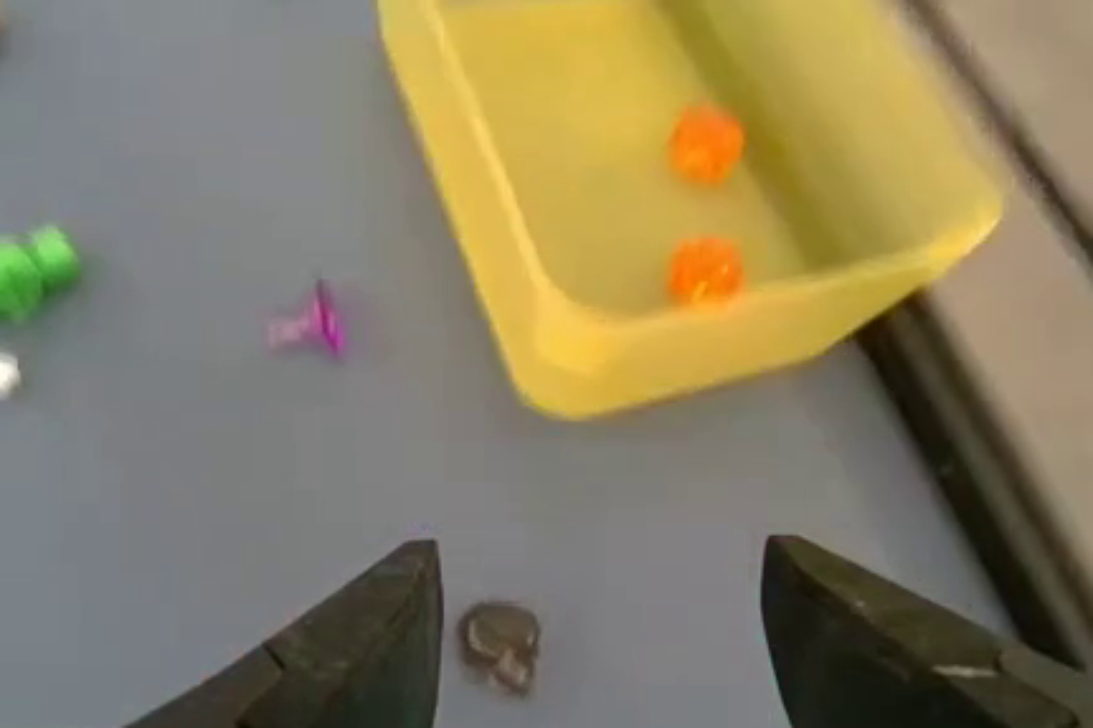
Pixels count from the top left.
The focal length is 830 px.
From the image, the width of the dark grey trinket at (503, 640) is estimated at 2 cm.
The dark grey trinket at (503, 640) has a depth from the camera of 21 cm.
